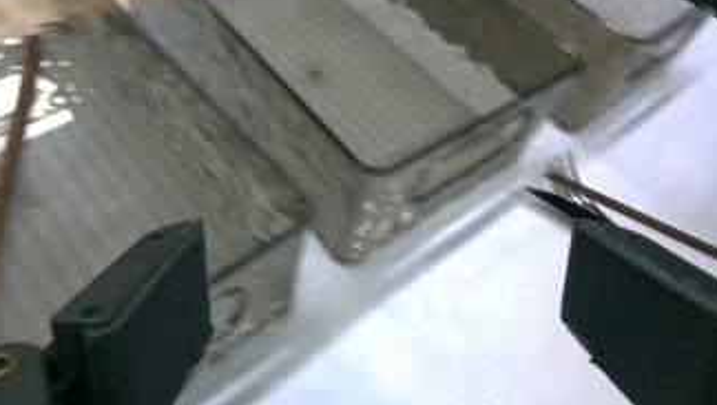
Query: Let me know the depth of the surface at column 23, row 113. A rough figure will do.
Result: 26 cm
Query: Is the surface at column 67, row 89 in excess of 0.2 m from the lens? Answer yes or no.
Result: Yes
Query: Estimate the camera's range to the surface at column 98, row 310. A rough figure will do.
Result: 7 cm
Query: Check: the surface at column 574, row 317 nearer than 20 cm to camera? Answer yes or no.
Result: Yes
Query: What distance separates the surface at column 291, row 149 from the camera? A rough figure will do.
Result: 23 cm
